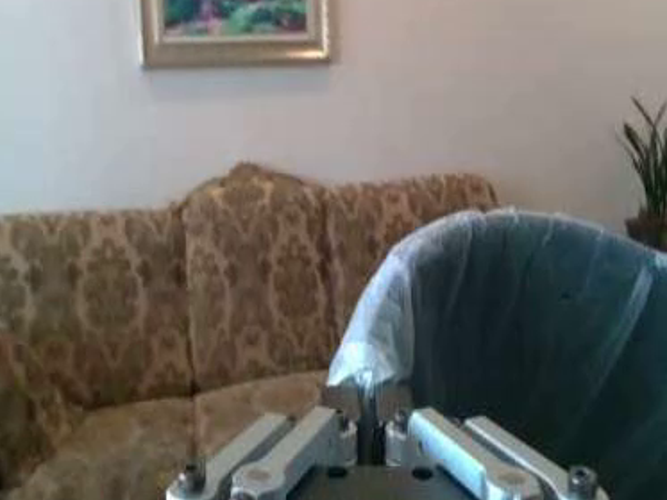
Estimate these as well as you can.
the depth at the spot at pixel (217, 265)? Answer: 213.4 cm
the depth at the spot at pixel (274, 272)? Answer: 217.8 cm
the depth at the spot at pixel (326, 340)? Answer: 218.5 cm
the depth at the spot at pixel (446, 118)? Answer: 272.1 cm
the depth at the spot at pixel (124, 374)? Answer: 199.3 cm
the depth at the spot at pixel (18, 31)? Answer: 218.7 cm
